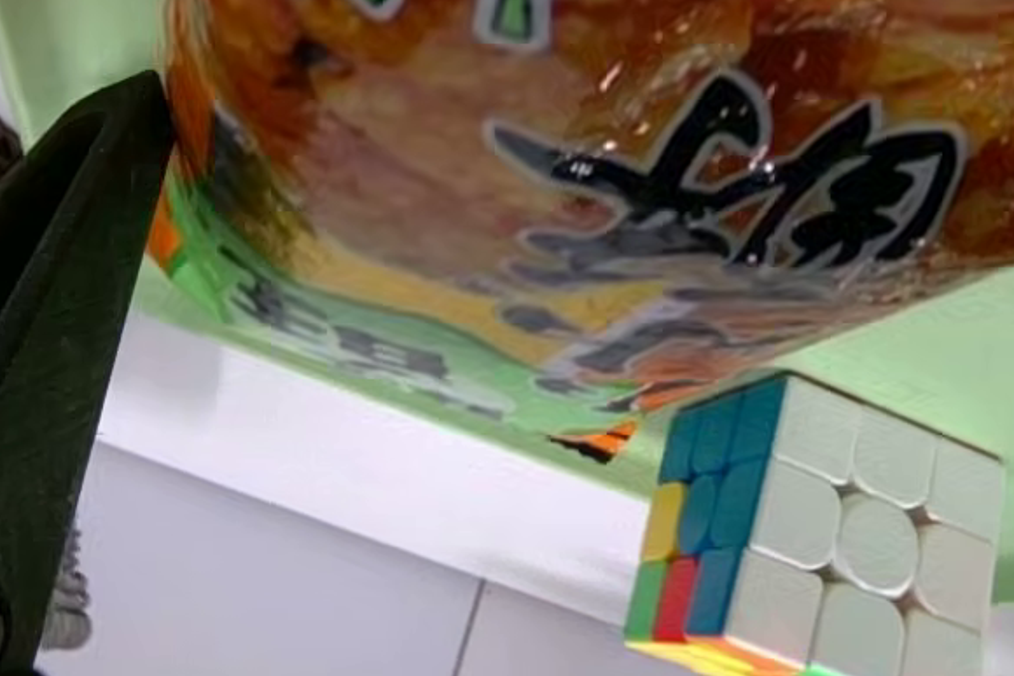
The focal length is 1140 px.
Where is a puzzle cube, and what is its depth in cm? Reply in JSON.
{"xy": [824, 512], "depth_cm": 22.7}
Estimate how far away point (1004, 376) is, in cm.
20.6
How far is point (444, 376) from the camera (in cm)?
12.7
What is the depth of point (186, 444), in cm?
61.5
